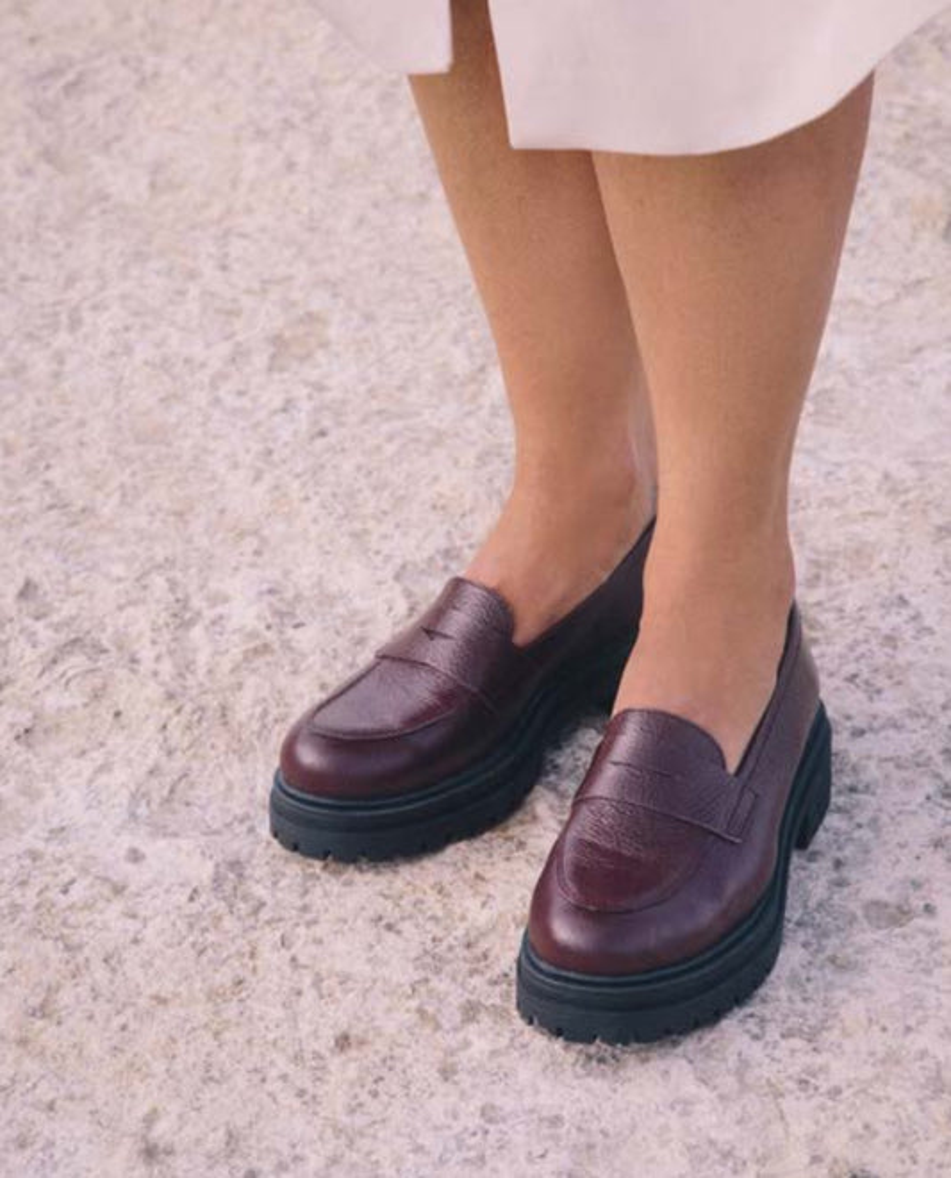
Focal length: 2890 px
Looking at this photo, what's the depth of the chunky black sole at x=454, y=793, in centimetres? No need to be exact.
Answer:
141 cm
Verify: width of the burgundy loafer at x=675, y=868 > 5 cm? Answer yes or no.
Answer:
yes
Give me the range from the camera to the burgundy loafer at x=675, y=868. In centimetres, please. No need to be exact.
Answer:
130 cm
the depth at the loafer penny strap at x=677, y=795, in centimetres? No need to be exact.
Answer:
131 cm
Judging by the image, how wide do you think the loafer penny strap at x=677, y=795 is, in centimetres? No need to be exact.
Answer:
3 cm
